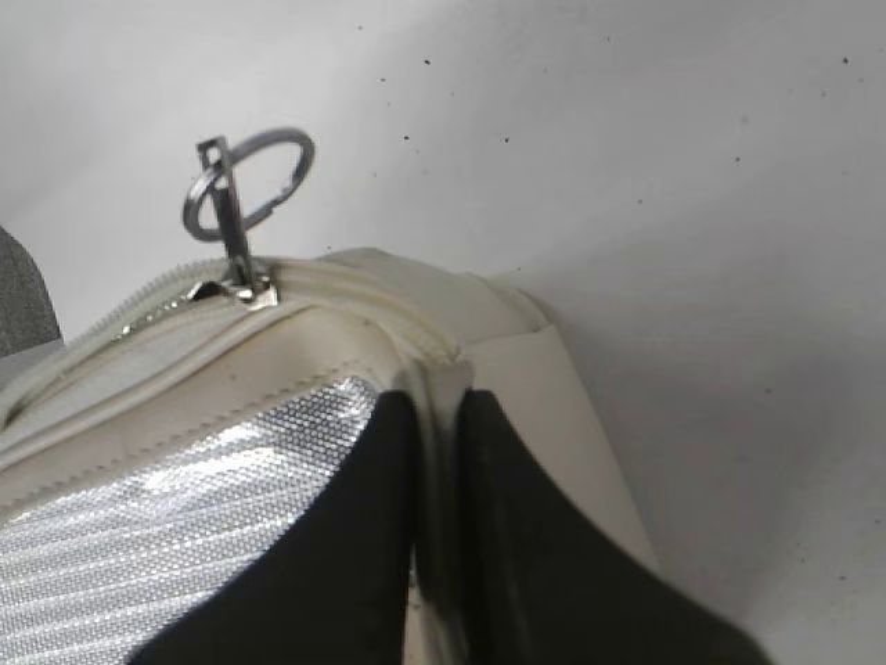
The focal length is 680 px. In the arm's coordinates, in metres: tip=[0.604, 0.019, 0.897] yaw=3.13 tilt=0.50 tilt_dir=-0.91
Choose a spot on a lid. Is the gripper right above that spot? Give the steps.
Lid: pixel (440, 417)
Spot straight below the gripper: (542, 366)
Gap right in the image ≈ 0.005 m (measured in the arm's xy plane; from this camera angle, the point appears left of the landing spot)
Gap up in the image ≈ 0.008 m (measured in the arm's xy plane; from this camera angle, the point appears below the landing spot)
Image right, in the arm's axes = (cos(yaw), sin(yaw)) = (cos(3.13), sin(3.13)) = (-1.000, 0.012)
Image up, in the arm's axes = (-sin(yaw), cos(yaw)) = (-0.012, -1.000)
Move = gap right * image right + gap up * image up = 0.005 * (-1.000, 0.012) + 0.008 * (-0.012, -1.000) = (-0.005, -0.008) m
New position = tip + move = (0.604, 0.019) + (-0.005, -0.008) = (0.599, 0.011) m
Distance to move = sqrt((-0.005)^2 + (-0.008)^2) = 0.009 m
Lined up (within 0.02 m)? 0.009 < 0.02, so yes
